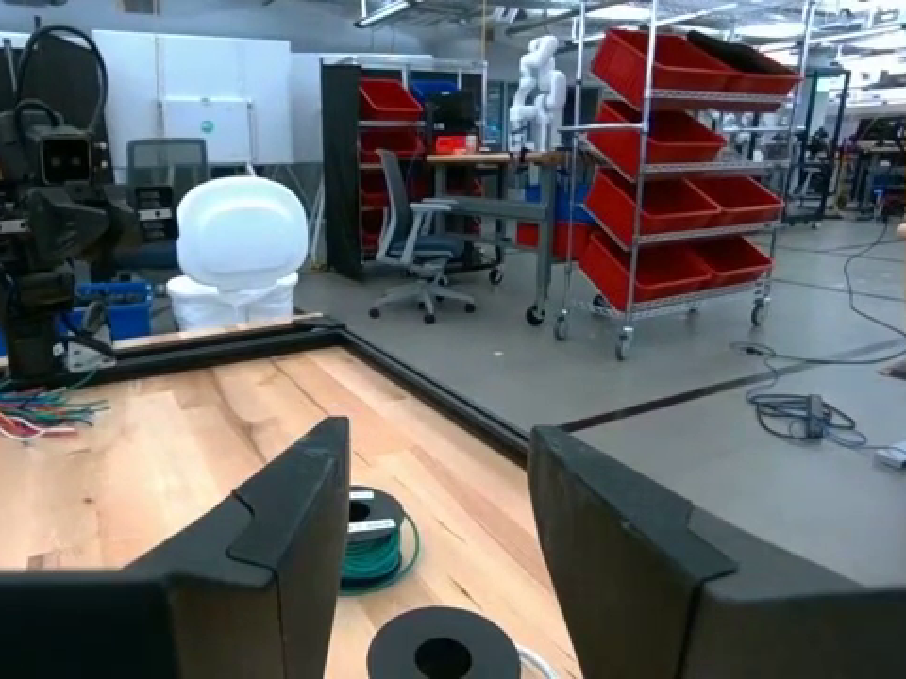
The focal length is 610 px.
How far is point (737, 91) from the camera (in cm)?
294.1
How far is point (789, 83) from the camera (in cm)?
308.5
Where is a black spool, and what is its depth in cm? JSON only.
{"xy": [440, 642], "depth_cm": 28.4}
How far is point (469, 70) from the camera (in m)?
5.205
